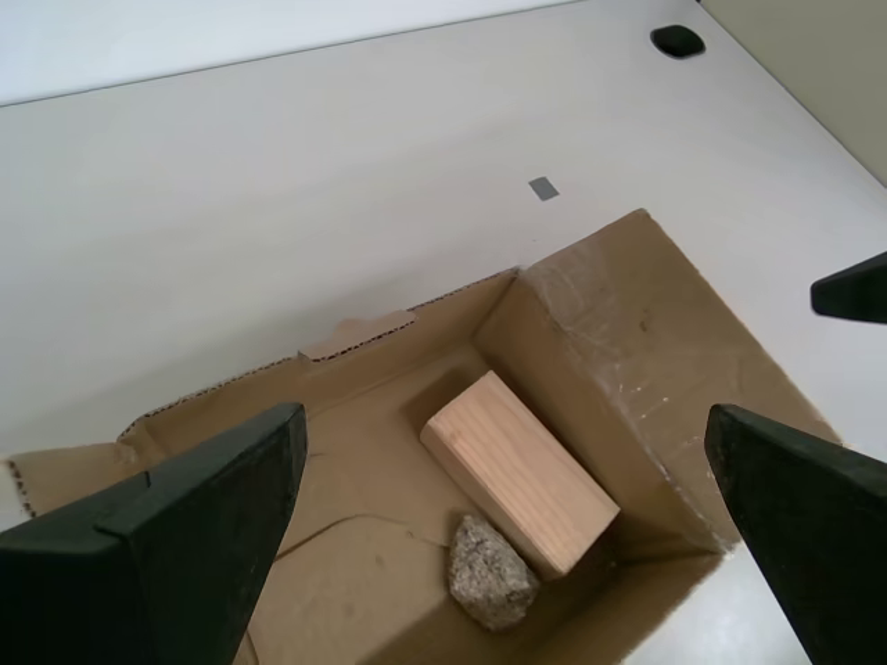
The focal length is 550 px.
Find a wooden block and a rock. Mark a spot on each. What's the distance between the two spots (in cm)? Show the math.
Wooden block: pixel (485, 437), depth ≈ 35.0 cm
Rock: pixel (494, 585), depth ≈ 32.4 cm
Offset across the image ≈ 8.4 cm
Depth offset = 35.0 - 32.4 = 2.6 cm
Total distance = √(offset across the image² + depth offset²) = √(8.4² + 2.6²) = 8.8 cm
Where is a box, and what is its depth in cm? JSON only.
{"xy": [614, 340], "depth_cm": 30.9}
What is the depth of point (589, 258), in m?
0.314
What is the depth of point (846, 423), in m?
0.506
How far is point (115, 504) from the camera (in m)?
0.064
